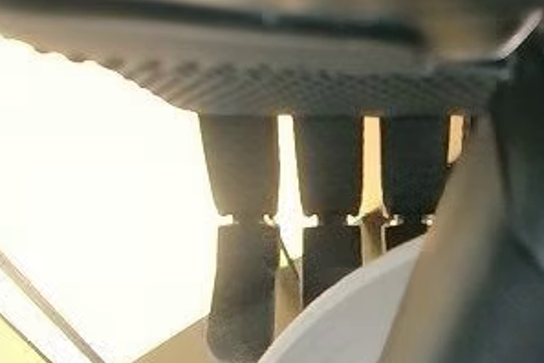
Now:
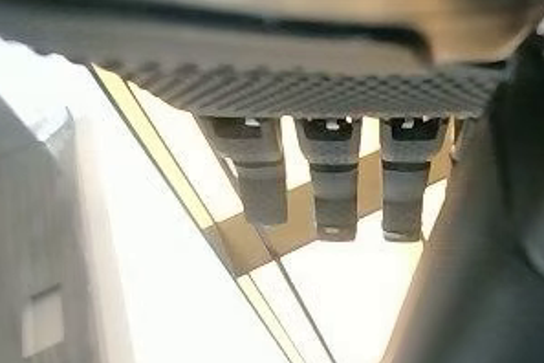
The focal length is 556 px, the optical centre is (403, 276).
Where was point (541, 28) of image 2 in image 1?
on the gripper
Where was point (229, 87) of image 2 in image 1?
on the gripper
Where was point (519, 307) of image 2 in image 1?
on the gripper
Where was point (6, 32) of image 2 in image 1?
on the gripper
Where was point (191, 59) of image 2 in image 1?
on the gripper
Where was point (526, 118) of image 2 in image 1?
on the gripper
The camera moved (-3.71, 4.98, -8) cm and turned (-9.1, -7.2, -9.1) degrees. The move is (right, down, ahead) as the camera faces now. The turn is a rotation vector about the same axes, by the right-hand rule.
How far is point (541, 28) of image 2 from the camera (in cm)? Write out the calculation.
Same point in image 1: it moves with the camera, so can't triangulate
Depth ≈ 5.4 cm
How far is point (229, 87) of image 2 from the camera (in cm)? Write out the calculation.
Same point in image 1: it moves with the camera, so can't triangulate
Depth ≈ 7.8 cm
